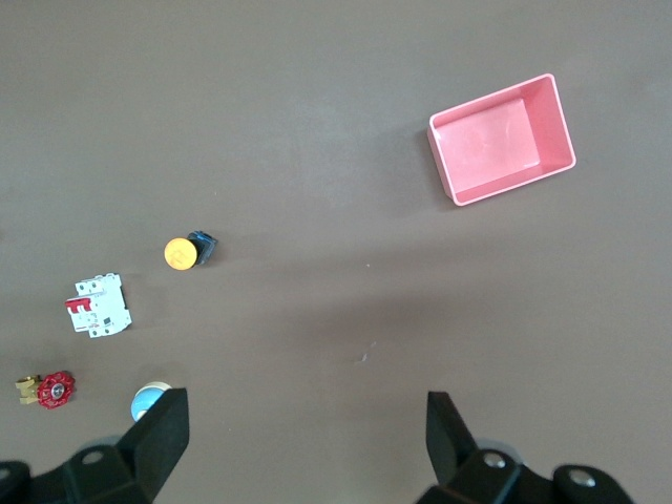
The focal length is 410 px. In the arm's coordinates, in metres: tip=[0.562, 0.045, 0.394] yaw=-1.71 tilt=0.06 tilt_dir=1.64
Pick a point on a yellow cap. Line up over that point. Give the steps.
Yellow cap: pixel (181, 252)
Spot straight below the gripper: (343, 260)
Error right in the image ≈ -0.192 m
Error up in the image ≈ 0.022 m
Image right, in the arm's axes = (cos(yaw), sin(yaw)) = (cos(-1.71), sin(-1.71)) = (-0.139, -0.990)
Image up, in the arm's axes = (-sin(yaw), cos(yaw)) = (0.990, -0.139)
Move = error right × image right + error up × image up = -0.192 × (-0.139, -0.990) + 0.022 × (0.990, -0.139) = (0.048, 0.187) m
Goal = tip + move = (0.562, 0.045) + (0.048, 0.187) = (0.610, 0.232) m
Length of the move = √(0.048² + 0.187²) = 0.193 m
Lined up before moving (within 0.02 m)? 0.193 ≥ 0.02, so no
